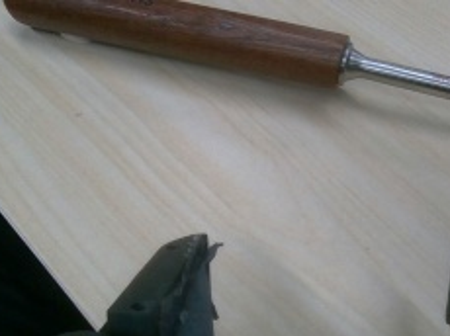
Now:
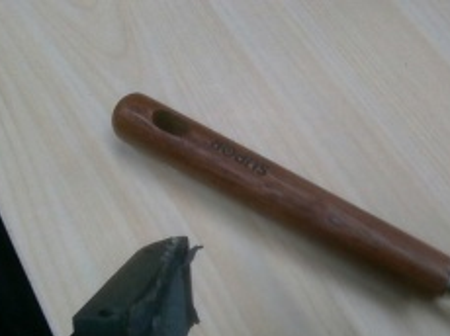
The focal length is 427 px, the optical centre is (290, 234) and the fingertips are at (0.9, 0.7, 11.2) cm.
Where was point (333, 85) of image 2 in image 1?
out of view
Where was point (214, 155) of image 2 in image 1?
[101, 1]
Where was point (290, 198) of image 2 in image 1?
[180, 17]
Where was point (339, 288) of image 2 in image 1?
[260, 109]
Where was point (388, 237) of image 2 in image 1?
[276, 27]
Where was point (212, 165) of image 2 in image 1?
[100, 9]
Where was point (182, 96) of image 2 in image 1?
out of view
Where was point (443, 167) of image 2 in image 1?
out of view
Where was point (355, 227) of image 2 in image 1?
[245, 26]
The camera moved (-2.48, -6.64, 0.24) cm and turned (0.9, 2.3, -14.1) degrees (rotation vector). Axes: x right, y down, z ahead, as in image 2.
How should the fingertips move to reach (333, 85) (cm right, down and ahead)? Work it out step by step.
Match in image 1: out of view, so can't triangulate
Estimated depth ≈ 18.2 cm
Right of the camera = (x - centre x) · depth / focal length = (333 - 290) · 18.2 / 427 = 1.8 cm
Down from the camera = (y - centre y) · depth / focal length = (85 - 234) · 18.2 / 427 = -6.4 cm
From the fingertips = (right, down, depth) - fingertips = (1.8, -6.4, 18.2) - (0.9, 0.7, 11.2) = (0.9, -7.1, 7.0) cm
Would closing now pinch that exact spot? no
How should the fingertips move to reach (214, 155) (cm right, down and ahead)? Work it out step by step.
Match in image 1: (101, 1)
Lens distortion: small
Corrected for the turn = (101, 1) rotated by (-0.9, -2.3, 14.1) degrees = (145, -35)
Disparity in y = -35 - 155 = -190 px
Pixels from centre = -35 - 234 = -269 px
Depth = (focal length · move down - pixels from centre · move ahead) / disparity = (427 · (-6.64) - (-269) · 0.24) / (-190) = (-2835.28 - (-64.56)) / (-190) = -2770.72 / (-190) = 14.6 cm
Right of the camera = (x - centre x) · depth / focal length = (214 - 290) · 14.6 / 427 = -2.6 cm
Down from the camera = (y - centre y) · depth / focal length = (155 - 234) · 14.6 / 427 = -2.7 cm
From the fingertips = (right, down, depth) - fingertips = (-2.6, -2.7, 14.6) - (0.9, 0.7, 11.2) = (-3.5, -3.4, 3.4) cm
Would closing now pinch that exact spot? no
